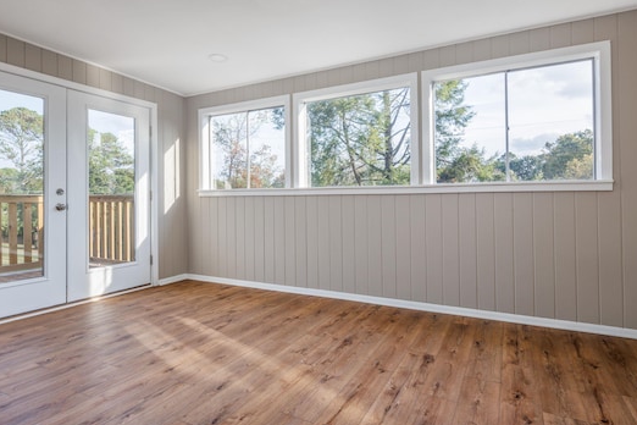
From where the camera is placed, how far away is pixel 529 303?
3.16 m

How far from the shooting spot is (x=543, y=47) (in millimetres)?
3144

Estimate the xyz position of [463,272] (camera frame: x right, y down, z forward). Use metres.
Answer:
(1.31, 0.55, 3.38)

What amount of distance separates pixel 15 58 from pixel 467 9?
12.5 ft

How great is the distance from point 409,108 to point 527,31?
3.65 ft

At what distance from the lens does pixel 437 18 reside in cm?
298

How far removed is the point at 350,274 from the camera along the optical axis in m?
3.89

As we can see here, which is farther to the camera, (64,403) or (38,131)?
(38,131)

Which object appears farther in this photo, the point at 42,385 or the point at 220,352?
the point at 220,352

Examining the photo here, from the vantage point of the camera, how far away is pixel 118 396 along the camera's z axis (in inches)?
73.7

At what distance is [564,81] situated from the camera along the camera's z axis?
3141 millimetres

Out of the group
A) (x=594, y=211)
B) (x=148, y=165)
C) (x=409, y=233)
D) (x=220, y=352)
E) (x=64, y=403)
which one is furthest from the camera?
(x=148, y=165)

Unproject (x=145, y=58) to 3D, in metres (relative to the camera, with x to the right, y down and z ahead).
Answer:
(-1.76, -1.56, 3.62)

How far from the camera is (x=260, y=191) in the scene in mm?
4369

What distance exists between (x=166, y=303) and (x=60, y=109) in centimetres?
217

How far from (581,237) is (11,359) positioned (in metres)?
4.22

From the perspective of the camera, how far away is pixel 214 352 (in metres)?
2.47

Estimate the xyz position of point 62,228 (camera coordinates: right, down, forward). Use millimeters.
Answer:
(-2520, 163, 3460)

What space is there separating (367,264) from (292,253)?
91cm

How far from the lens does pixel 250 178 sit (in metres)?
4.55

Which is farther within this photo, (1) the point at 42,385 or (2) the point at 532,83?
(2) the point at 532,83

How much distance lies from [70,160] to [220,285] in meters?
2.17

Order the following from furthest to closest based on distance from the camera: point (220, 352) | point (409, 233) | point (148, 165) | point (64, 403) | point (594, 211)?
point (148, 165) → point (409, 233) → point (594, 211) → point (220, 352) → point (64, 403)
